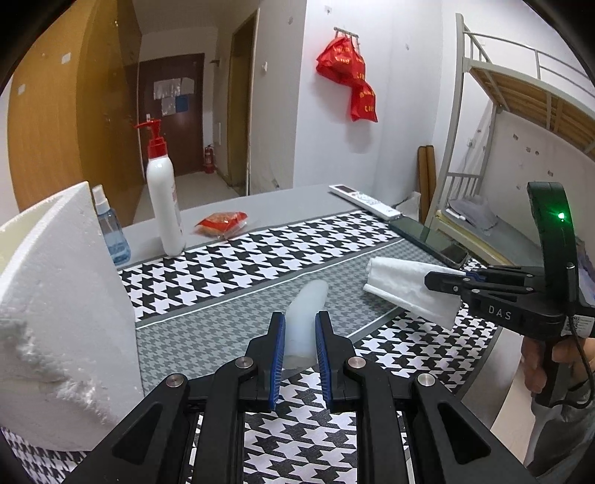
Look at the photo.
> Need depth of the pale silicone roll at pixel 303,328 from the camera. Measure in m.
About 0.120 m.
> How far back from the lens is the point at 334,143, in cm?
Its depth is about 137.3 cm.
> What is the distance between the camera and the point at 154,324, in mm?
211 mm, roughly.
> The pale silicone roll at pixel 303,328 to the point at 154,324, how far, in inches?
About 7.5 in.
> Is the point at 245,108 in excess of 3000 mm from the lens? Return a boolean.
False
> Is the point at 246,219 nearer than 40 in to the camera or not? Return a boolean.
True
